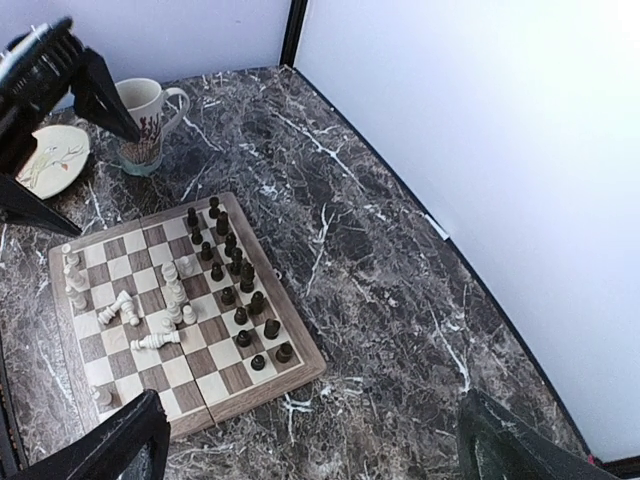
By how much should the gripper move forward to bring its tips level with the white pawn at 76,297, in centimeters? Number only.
21.0
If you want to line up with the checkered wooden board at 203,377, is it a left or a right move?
left
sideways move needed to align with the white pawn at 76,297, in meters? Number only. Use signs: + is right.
-0.275
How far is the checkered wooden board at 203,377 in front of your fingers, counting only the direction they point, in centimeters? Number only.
18.3
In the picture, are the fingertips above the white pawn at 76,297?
no
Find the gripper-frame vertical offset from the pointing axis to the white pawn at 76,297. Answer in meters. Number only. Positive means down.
0.116
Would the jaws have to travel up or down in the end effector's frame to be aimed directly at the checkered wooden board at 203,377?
down
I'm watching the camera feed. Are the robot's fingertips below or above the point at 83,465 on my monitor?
above
